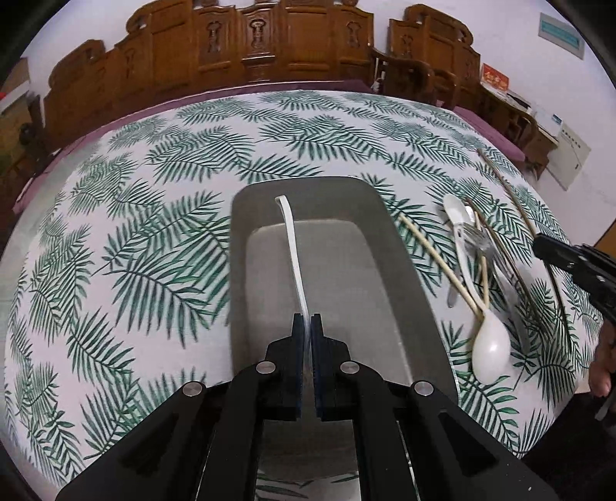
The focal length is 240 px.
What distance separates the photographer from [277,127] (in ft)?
1.19

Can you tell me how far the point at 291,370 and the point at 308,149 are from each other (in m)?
0.32

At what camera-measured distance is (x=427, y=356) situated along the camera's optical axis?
13.8 cm

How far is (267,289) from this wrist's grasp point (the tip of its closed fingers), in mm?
71

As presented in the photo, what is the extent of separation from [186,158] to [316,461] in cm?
40.2

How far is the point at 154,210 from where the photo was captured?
0.799 feet

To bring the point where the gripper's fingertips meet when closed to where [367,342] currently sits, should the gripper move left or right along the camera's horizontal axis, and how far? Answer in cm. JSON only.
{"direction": "right", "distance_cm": 4.7}

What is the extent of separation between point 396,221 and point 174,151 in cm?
36.2

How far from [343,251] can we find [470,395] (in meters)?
0.18

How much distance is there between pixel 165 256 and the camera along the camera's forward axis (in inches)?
8.23

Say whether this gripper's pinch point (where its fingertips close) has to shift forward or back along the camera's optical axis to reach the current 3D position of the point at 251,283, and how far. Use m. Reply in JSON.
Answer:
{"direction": "forward", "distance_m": 0.064}

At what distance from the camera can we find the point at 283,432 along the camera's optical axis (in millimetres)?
134

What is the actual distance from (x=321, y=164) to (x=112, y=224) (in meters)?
0.30

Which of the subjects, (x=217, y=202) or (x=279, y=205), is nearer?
(x=279, y=205)

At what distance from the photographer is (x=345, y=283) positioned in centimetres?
20.0

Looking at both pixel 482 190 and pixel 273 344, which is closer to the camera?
pixel 273 344

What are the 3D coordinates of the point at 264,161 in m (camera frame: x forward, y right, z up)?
(0.300, -0.059, 0.137)

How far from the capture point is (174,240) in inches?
8.69

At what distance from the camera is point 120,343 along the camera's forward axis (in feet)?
0.51

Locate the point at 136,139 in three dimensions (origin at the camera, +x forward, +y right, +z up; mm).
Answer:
(370, -379, 271)

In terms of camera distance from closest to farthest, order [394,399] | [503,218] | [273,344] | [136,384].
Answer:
[394,399]
[273,344]
[136,384]
[503,218]

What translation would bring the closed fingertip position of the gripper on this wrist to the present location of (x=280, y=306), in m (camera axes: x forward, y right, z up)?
(0.054, -0.022, -0.001)

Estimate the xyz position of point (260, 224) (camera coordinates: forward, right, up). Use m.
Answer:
(0.222, -0.045, 0.036)

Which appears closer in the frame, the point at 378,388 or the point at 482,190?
the point at 378,388

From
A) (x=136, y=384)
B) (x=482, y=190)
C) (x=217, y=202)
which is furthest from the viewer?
(x=482, y=190)

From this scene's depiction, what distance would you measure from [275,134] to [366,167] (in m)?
0.16

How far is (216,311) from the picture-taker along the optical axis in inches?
7.18
